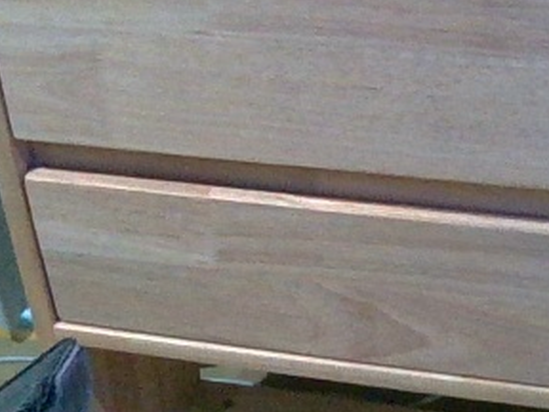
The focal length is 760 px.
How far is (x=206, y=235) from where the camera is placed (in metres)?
0.505

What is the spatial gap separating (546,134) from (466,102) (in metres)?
0.048

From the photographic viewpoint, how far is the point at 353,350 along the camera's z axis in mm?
526

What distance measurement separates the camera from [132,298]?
21.68 inches

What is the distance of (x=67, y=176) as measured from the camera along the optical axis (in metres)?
0.513

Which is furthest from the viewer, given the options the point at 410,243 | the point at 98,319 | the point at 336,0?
the point at 98,319

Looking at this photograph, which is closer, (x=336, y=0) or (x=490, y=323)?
(x=336, y=0)

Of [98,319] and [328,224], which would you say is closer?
[328,224]

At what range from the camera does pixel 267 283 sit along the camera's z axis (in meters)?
0.513

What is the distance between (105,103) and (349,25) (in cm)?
16.1

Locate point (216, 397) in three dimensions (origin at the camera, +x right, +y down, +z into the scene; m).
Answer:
(-0.071, 0.239, 0.951)

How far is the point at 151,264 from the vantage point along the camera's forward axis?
0.530m

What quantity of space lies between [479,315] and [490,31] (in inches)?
7.44

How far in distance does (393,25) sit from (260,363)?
26.7cm

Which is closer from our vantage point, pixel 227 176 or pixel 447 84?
pixel 447 84

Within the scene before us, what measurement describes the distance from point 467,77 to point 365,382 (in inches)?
9.38

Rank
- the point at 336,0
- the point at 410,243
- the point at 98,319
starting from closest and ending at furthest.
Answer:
the point at 336,0
the point at 410,243
the point at 98,319

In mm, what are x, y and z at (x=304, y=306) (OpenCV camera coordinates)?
(21, 68, 516)

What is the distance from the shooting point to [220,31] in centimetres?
42.7

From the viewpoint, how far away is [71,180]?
1.677 ft

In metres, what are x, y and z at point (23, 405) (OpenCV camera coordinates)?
(-0.028, 0.022, 0.086)

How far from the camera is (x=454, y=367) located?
1.679 ft

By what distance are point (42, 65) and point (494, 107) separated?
268mm
